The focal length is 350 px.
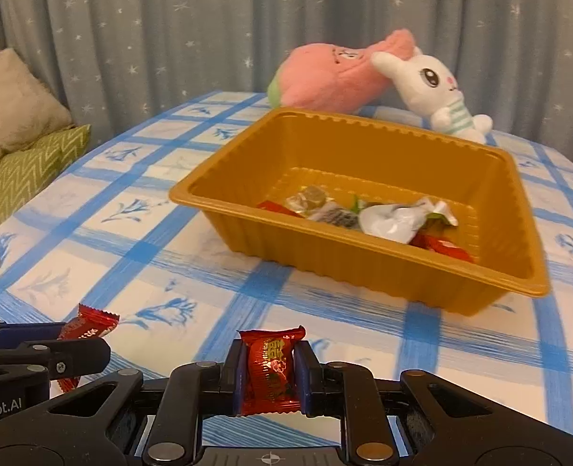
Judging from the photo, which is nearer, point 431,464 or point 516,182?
point 431,464

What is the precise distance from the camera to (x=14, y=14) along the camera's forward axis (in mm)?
784

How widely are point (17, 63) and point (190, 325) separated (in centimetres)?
126.1

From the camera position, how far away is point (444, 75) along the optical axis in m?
0.42

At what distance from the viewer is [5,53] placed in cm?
83.9

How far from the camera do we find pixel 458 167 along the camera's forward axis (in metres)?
0.34

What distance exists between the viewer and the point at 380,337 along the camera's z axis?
0.22 metres

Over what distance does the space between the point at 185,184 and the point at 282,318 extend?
0.407ft

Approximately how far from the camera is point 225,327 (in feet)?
0.76

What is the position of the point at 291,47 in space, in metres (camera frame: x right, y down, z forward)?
(0.014, -0.410, 0.710)

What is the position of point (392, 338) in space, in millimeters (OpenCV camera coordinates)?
(72, 69, 224)

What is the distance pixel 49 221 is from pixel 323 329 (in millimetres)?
322

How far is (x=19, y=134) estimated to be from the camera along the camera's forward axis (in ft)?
2.66

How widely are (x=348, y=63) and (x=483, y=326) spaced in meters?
0.41

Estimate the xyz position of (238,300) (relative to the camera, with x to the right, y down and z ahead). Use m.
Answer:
(-0.035, 0.048, 0.253)

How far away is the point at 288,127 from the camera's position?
0.39 meters

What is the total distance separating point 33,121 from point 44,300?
0.94 metres

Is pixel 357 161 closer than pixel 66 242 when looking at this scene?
No

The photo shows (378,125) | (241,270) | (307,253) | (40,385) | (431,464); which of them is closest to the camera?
(431,464)

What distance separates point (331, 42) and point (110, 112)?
713 millimetres

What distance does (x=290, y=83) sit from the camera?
482 mm

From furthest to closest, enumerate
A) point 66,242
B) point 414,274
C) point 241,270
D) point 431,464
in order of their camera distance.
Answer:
1. point 66,242
2. point 241,270
3. point 414,274
4. point 431,464
